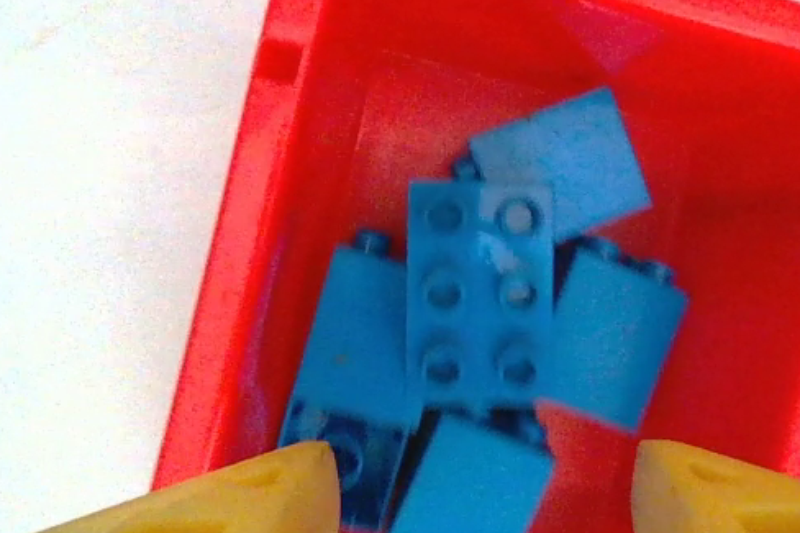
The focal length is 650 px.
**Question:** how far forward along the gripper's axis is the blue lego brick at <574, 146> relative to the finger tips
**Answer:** Around 82 mm

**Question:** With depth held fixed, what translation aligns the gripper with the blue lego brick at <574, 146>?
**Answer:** 22 mm right / 23 mm up

